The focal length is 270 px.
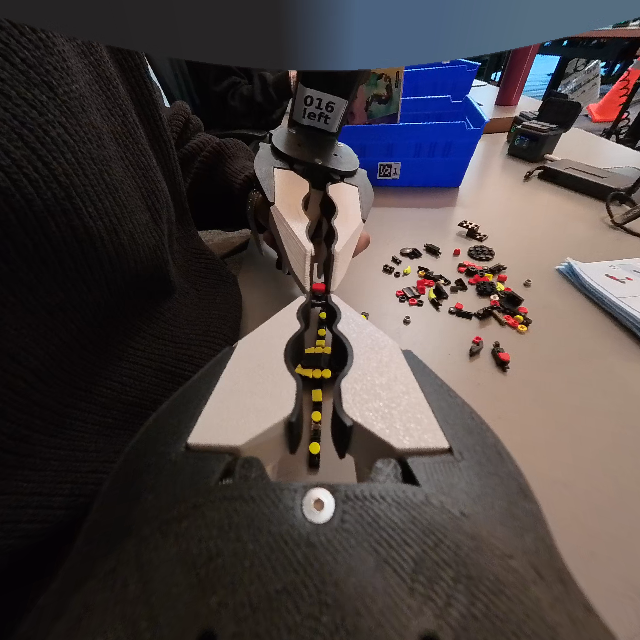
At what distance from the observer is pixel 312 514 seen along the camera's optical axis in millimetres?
51

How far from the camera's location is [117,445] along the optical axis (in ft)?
0.59

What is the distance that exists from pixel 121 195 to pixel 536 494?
340mm

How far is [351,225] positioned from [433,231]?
27.6cm

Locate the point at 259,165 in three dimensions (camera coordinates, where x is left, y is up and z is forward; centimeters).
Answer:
(4.3, 11.0, 19.0)

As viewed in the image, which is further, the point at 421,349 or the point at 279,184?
the point at 421,349

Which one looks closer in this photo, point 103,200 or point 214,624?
point 214,624

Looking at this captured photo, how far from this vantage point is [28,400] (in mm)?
138

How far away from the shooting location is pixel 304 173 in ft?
0.68

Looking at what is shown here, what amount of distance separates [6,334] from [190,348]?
11.9 centimetres

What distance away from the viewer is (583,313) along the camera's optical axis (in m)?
0.28

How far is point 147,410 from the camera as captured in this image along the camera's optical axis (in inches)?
7.81

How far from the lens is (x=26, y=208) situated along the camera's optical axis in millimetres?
124

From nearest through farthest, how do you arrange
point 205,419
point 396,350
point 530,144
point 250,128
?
point 205,419
point 396,350
point 530,144
point 250,128

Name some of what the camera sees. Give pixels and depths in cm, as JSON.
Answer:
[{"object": "paper booklet", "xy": [609, 291], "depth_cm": 27.9}, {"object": "dark knit sleeve", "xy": [86, 242], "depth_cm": 15.5}]

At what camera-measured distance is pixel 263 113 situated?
34.93 inches

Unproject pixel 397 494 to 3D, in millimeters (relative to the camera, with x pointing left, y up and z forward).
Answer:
(-15, -33, 51)

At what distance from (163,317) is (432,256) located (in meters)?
0.33
